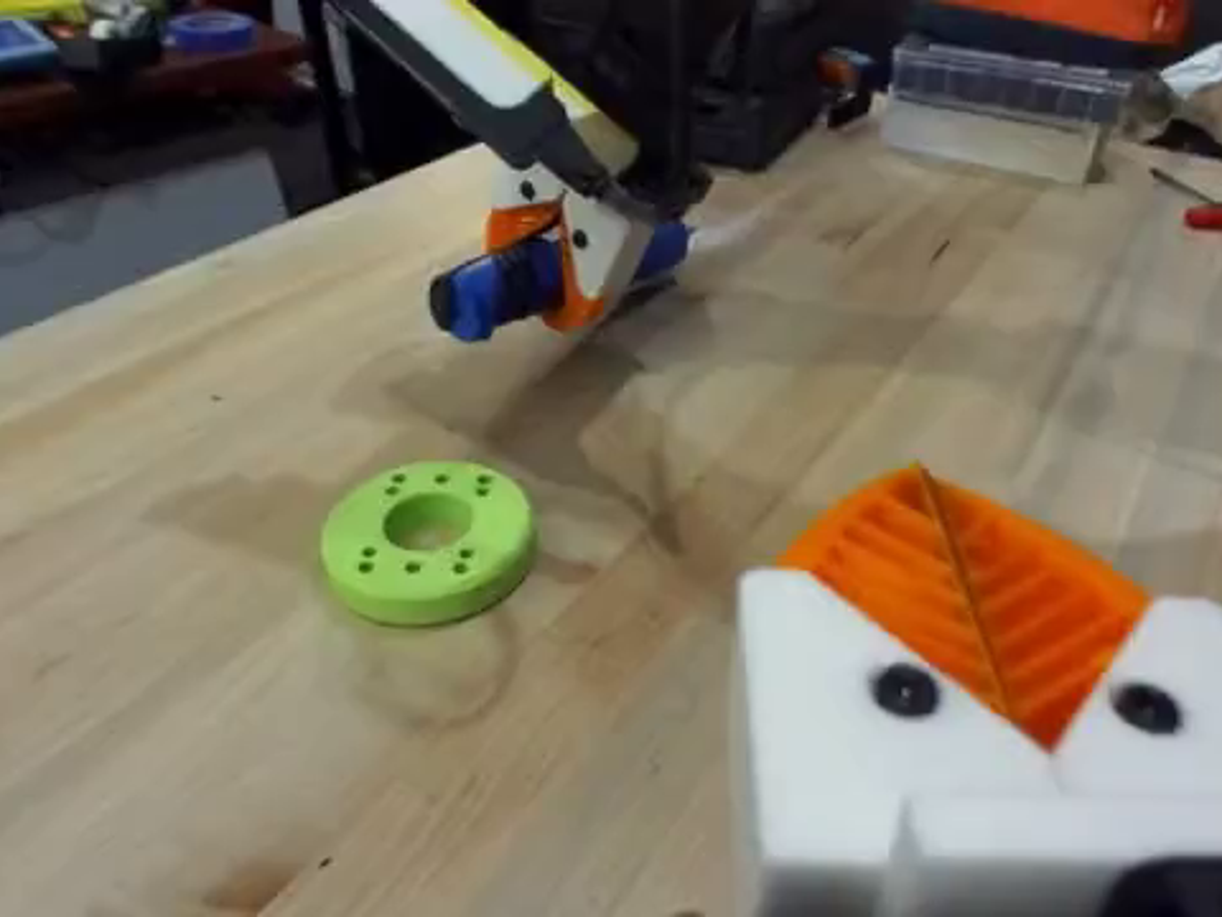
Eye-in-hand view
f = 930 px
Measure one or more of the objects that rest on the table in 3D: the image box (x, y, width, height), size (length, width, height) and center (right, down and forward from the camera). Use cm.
green plastic ring: [321, 464, 214, 163]; [8.4, 8.1, 2.0]; [-7.7, 3.9, 40.9] cm

